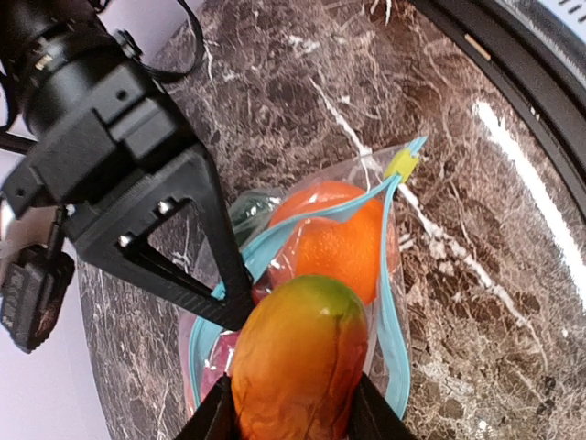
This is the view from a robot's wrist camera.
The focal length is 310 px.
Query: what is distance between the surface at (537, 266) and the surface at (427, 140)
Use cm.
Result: Best guess: 11.3 cm.
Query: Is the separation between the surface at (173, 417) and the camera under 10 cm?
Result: no
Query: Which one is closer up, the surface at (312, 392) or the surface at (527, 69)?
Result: The closer one is the surface at (312, 392).
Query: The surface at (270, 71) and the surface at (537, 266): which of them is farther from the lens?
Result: That's the surface at (270, 71).
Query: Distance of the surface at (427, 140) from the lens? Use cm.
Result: 20.0 cm from the camera.
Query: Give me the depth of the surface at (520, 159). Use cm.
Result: Its depth is about 16.0 cm.
